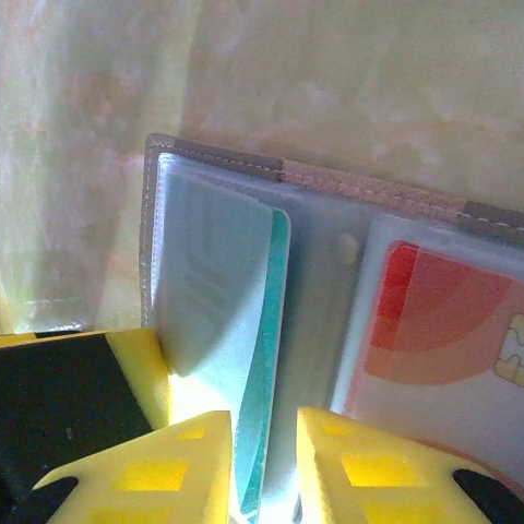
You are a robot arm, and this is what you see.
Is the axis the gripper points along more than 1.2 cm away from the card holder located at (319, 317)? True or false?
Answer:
true
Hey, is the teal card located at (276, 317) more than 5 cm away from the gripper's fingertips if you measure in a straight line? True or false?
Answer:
false
